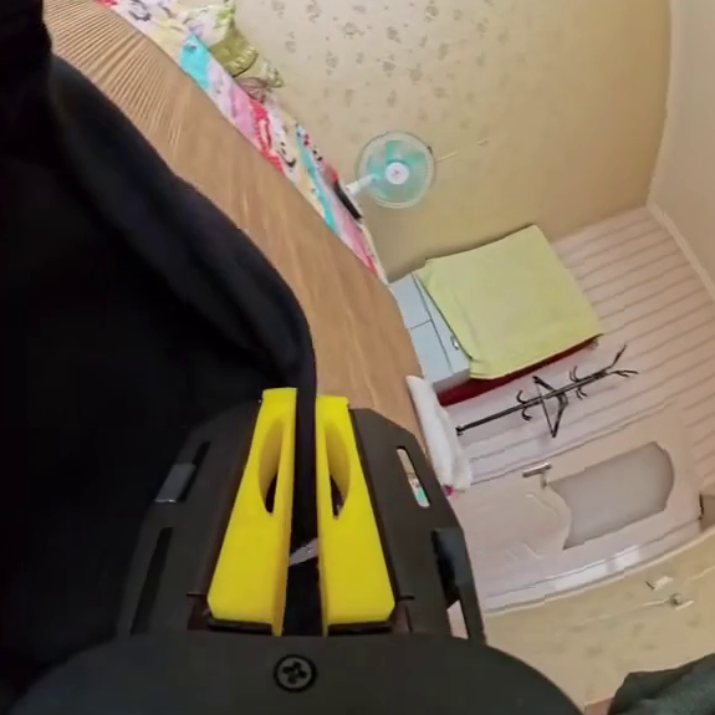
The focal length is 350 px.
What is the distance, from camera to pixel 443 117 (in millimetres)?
1707

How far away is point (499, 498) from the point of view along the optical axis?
7.555ft

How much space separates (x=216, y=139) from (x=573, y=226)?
3173 millimetres

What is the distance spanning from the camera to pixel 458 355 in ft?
7.930

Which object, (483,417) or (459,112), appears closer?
(459,112)

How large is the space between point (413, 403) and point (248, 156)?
83.8 cm

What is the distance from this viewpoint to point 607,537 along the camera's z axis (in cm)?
191.8

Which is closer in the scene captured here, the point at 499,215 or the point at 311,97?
the point at 311,97

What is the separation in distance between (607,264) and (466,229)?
1.315 meters

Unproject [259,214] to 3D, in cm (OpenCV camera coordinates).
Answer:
(-18.3, -28.1, 63.9)

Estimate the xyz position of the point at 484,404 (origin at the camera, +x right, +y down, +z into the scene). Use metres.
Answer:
(0.969, 0.341, 2.582)

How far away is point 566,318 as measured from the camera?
2318mm

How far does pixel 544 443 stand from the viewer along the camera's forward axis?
2.312 meters

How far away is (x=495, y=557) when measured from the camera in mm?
2173

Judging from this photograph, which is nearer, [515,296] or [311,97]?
[311,97]

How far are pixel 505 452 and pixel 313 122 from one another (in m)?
2.402

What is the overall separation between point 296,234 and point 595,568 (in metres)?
2.733

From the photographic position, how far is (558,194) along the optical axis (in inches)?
93.98

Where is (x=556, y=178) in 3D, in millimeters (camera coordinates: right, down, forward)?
(1493, -1341, 2235)

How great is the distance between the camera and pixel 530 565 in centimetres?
206.6

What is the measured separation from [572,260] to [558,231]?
0.934 ft
